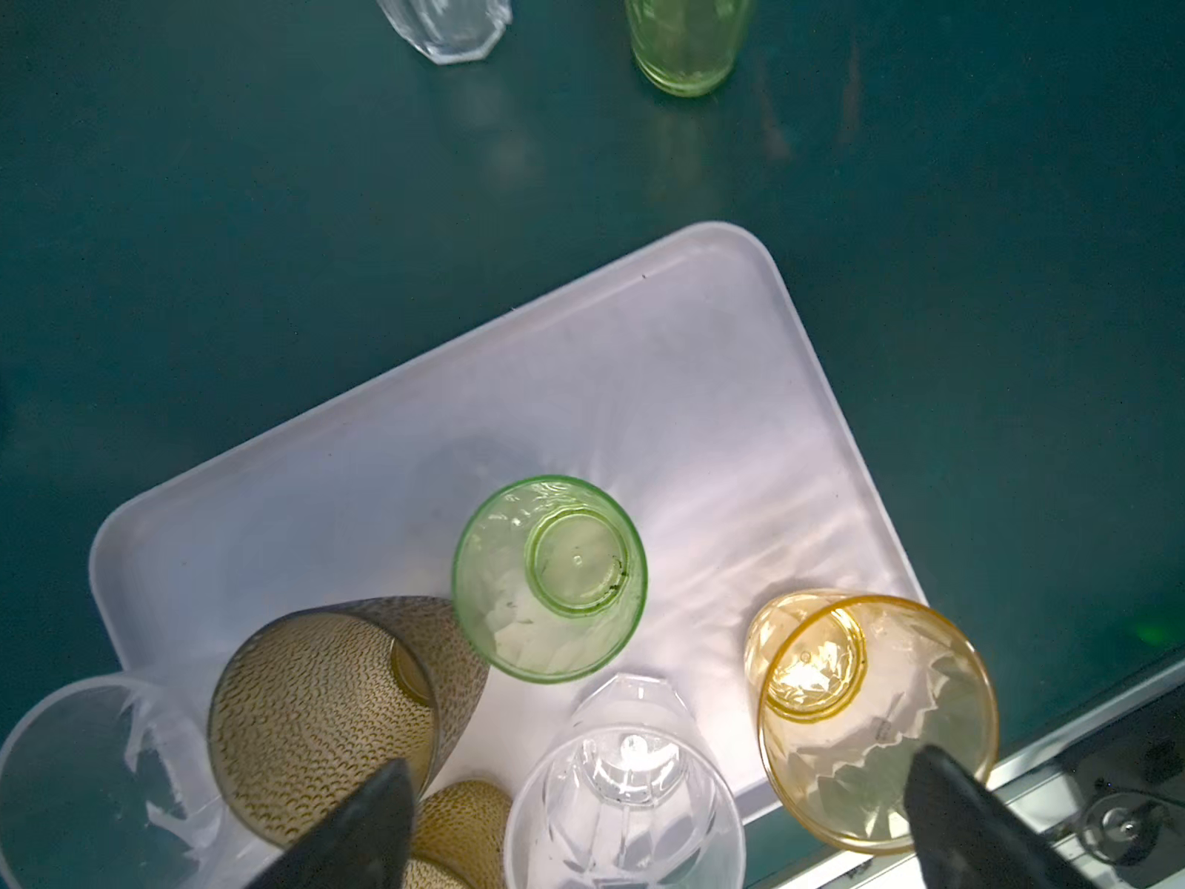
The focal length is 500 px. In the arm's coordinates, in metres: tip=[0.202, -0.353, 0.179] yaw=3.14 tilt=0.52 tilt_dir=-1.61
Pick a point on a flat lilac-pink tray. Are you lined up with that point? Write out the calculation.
Flat lilac-pink tray: pixel (649, 368)
Where the gripper would land: (645, 612)
Offset right in the picture ~ 0.003 m
Offset up in the picture ~ 0.119 m
Picture right, in the arm's axes = (cos(yaw), sin(yaw)) = (cos(3.14), sin(3.14)) = (-1.000, 0.002)
Picture up, in the arm's axes = (-sin(yaw), cos(yaw)) = (-0.002, -1.000)
Move = offset right * picture right + offset up * picture up = 0.003 * (-1.000, 0.002) + 0.119 * (-0.002, -1.000) = (-0.003, -0.119) m
Target = tip + move = (0.202, -0.353) + (-0.003, -0.119) = (0.199, -0.472) m
Distance to move = sqrt((-0.003)**2 + (-0.119)**2) = 0.119 m
Lined up (within 0.02 m)? 0.119 >= 0.02, so no
